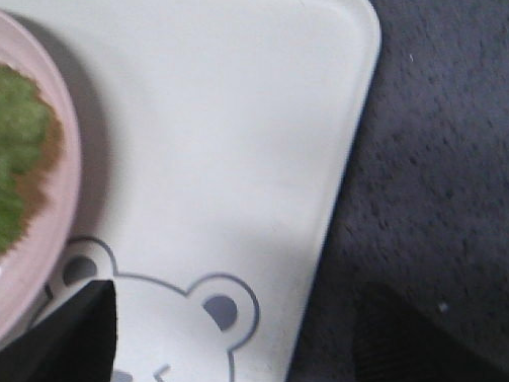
The arm's lateral step to align the jaws with the tray at (x=218, y=81) is 0.4 in to the left.
With the gripper as reference, the pink plate at (x=0, y=294) sits to the left.
The camera's distance to the tray at (x=218, y=81) comes out to 9.8 in.
